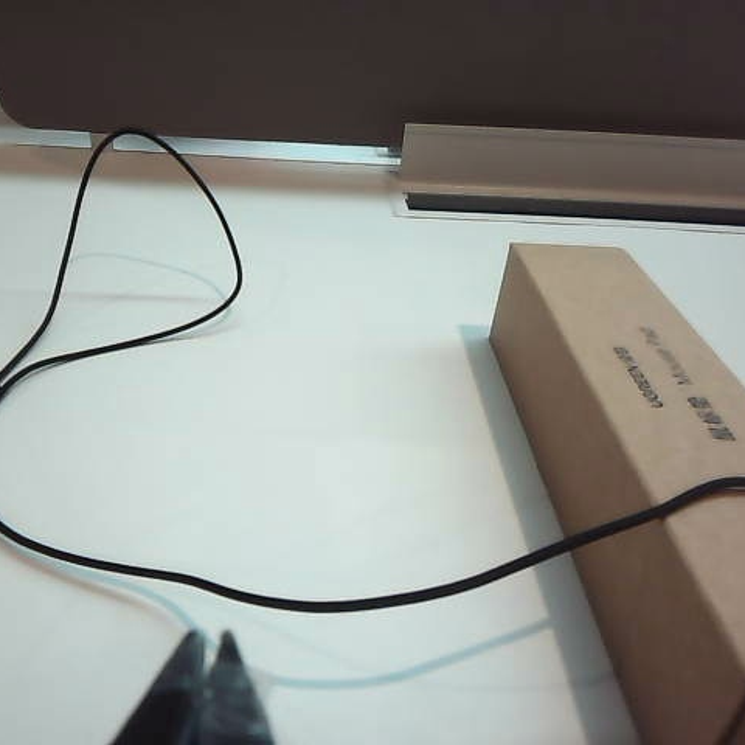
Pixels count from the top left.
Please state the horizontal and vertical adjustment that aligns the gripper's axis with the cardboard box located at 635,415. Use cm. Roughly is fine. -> right: 15 and down: 7
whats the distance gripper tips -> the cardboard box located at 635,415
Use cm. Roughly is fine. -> 23
